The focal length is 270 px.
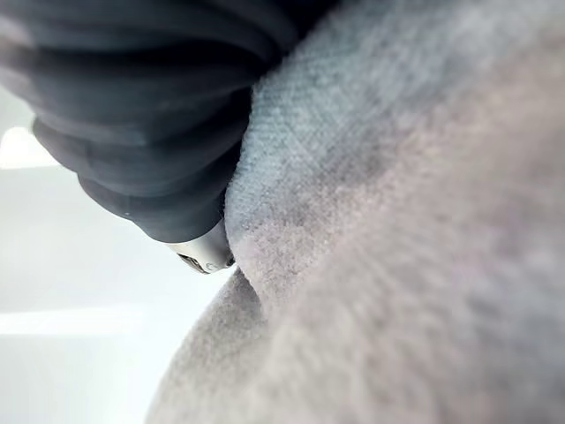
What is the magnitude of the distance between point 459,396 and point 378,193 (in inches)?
1.34

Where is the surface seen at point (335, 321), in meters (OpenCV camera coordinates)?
(0.010, 0.017, 0.046)

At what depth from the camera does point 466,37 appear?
0.05 metres

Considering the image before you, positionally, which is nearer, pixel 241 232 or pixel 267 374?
pixel 267 374

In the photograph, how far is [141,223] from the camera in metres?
0.07

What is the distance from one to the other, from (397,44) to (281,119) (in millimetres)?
24

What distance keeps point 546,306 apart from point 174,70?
0.06 meters

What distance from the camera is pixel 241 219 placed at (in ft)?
0.26

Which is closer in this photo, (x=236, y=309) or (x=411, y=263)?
(x=411, y=263)

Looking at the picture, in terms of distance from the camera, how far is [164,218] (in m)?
0.07

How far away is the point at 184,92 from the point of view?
0.138 feet

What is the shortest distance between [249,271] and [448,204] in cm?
5.2

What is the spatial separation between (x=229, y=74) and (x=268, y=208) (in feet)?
0.10

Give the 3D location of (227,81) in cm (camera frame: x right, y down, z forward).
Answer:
(-0.8, -2.4, 4.5)

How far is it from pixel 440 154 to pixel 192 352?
0.239ft

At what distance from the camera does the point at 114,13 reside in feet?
0.11

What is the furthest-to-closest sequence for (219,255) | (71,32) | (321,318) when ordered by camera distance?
1. (219,255)
2. (321,318)
3. (71,32)

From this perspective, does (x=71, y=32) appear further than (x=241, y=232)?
No

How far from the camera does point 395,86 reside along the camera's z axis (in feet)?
0.14

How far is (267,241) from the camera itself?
0.07 m

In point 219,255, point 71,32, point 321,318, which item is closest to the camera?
point 71,32

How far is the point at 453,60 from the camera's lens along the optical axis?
5.0 centimetres

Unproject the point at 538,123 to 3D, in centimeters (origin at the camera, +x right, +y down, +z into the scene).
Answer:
(4.3, -1.6, 4.2)
